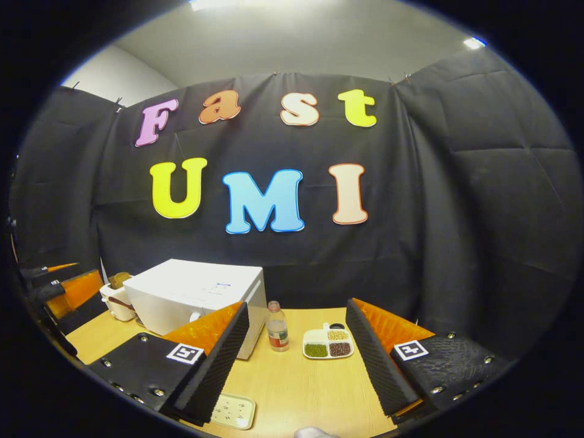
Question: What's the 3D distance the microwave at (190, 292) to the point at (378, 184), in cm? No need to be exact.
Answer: 86

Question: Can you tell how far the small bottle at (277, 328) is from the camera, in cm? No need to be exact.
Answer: 45

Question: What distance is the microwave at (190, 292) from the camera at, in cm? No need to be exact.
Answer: 43

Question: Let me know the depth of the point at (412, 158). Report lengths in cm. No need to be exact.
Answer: 73

